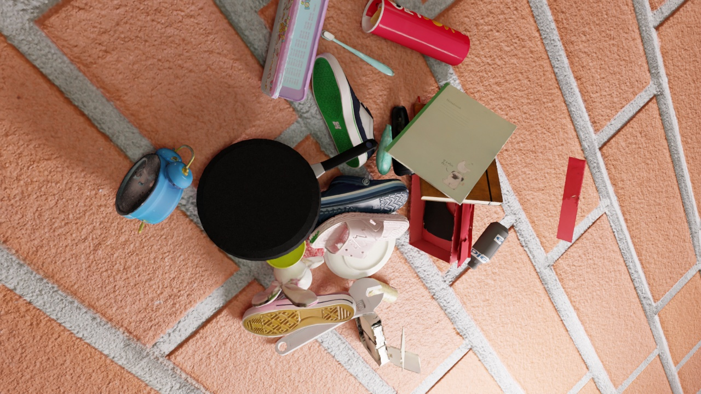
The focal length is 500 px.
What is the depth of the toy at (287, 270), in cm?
101.4
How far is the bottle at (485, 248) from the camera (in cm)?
105.4
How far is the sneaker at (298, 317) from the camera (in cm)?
106.9
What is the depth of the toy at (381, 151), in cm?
103.3
